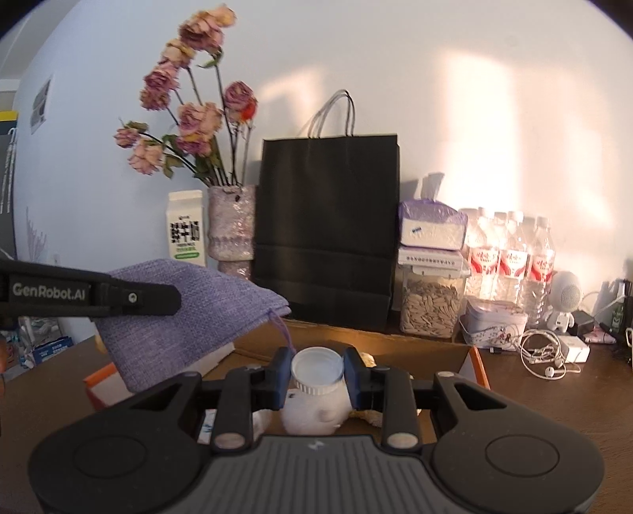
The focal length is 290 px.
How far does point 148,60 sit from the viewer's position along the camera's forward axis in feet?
2.079

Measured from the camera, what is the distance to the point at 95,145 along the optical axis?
79.6 cm

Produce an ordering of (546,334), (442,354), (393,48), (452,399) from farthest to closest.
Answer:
(393,48)
(546,334)
(442,354)
(452,399)

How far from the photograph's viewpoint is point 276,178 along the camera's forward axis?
50.5cm

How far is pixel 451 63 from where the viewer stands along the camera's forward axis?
41.9cm

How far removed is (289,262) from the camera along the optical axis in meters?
0.530

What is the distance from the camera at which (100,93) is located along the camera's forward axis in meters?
0.733

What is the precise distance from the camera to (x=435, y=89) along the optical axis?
0.451 m

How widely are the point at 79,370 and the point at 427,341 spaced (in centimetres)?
47.3

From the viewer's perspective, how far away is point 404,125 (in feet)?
1.626

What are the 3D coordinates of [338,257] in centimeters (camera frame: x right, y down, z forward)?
(3.4, -4.7, 49.5)

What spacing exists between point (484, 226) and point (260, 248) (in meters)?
0.424

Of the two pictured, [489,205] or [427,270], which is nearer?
[427,270]

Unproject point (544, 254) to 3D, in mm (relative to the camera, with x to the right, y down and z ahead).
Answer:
(425, -59, 430)

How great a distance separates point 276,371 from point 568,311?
1.987ft

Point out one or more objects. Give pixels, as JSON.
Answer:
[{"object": "ridged screw cap", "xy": [317, 370]}]

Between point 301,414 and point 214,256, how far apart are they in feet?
1.361

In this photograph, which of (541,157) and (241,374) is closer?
(241,374)
